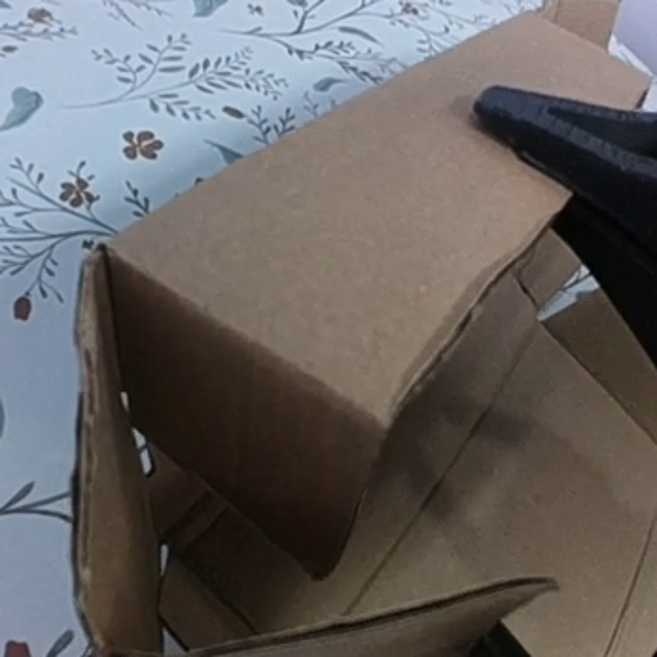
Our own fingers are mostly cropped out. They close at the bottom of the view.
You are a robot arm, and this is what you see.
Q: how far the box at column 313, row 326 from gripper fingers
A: ~5.3 cm
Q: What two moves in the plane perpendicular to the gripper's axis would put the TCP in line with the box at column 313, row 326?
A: 0.1 cm to the right / 5.1 cm up
